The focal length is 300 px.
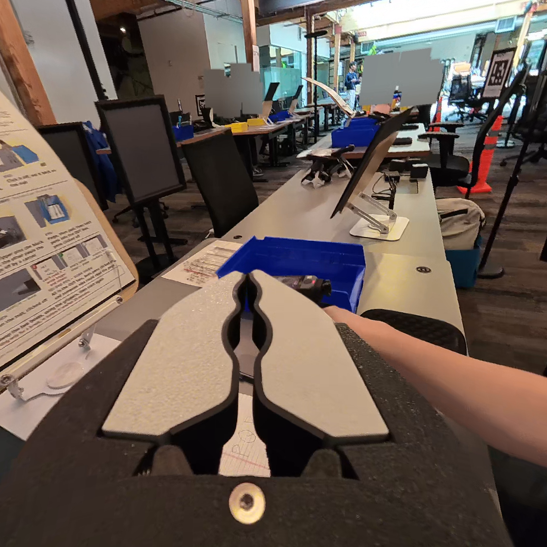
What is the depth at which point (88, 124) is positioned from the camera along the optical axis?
3.045 m

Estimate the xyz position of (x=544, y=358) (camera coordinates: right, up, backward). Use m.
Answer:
(1.229, -0.398, -1.451)

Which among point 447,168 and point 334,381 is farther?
point 447,168

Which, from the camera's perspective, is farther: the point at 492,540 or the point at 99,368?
the point at 99,368

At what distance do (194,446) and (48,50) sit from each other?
19.550 ft

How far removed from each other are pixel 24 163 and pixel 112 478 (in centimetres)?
55.7

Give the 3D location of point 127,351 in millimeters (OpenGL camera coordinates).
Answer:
(-41, -22, -79)

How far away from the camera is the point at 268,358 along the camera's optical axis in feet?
0.266

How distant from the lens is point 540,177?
3.760m

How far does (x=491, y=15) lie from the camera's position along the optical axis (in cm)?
558.6

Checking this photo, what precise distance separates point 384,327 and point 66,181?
542 mm

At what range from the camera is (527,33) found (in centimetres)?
561.4

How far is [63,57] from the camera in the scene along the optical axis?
4.315 meters

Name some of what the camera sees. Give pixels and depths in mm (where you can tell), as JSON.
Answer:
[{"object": "notepad", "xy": [243, 450], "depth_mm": 401}, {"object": "blue bin", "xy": [318, 256], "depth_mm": 769}, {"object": "stand", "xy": [372, 174]}]

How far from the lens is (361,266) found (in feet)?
2.409

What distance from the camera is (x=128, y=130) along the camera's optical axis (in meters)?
0.955

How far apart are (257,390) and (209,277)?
784 millimetres

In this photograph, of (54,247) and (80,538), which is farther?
(54,247)
